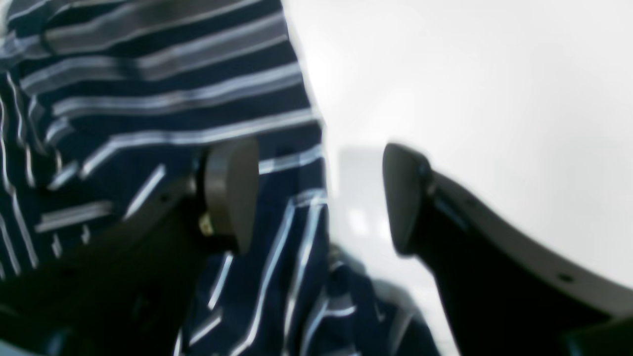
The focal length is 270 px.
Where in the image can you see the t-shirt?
(162, 98)

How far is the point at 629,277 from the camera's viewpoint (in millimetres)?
183
